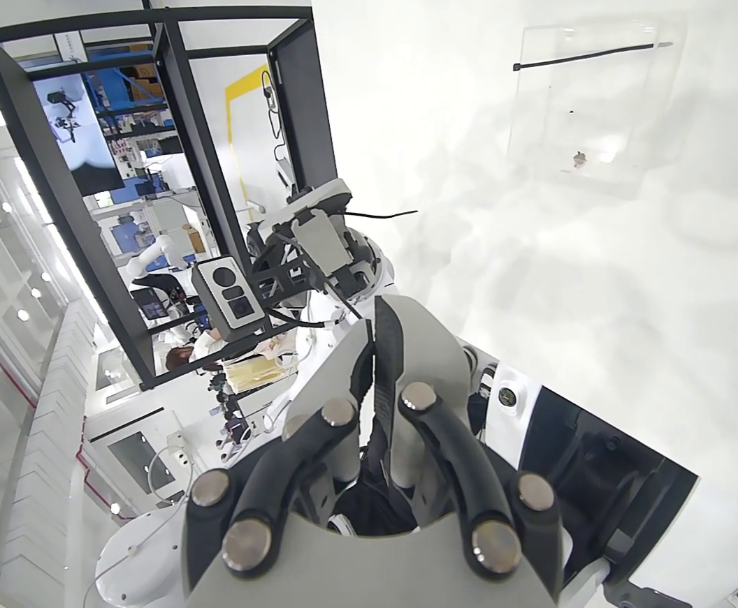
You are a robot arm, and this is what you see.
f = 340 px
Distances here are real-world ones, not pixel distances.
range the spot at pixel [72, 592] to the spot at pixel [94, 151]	437 cm.
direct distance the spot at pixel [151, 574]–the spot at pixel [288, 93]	106 cm.
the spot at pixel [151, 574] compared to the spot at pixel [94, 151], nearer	The spot at pixel [151, 574].
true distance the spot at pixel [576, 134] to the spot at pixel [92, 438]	562 cm.
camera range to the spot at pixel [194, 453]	453 cm.
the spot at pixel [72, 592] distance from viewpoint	302 cm.
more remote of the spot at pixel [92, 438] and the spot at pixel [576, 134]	The spot at pixel [92, 438].
